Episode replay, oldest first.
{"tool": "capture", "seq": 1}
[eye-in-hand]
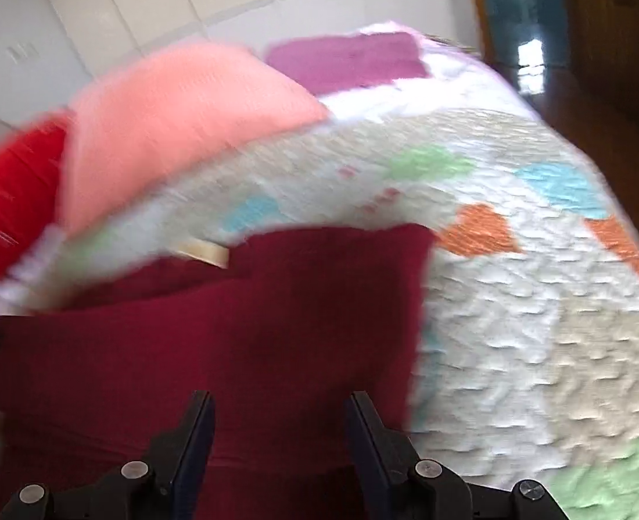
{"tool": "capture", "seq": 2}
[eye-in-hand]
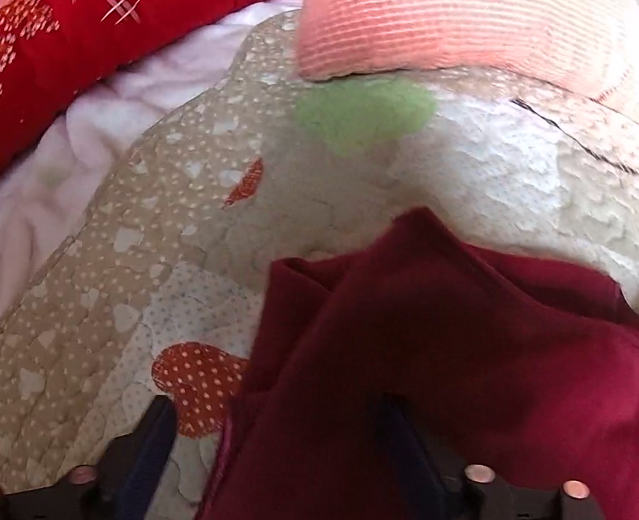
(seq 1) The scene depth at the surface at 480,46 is 199.4 cm.
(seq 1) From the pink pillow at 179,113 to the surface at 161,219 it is 14.9 cm.
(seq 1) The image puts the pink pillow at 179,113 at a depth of 41.8 cm.
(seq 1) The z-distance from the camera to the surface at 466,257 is 23.3 cm.
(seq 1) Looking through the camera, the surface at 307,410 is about 16.8 cm away.
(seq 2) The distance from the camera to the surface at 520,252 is 16.3 cm.
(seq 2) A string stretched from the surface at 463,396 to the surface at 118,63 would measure 35.6 cm.
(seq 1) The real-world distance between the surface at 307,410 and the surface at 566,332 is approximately 16.0 cm.
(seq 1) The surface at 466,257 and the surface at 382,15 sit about 180.2 cm from each other.
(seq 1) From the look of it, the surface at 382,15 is 150.4 cm from the camera.
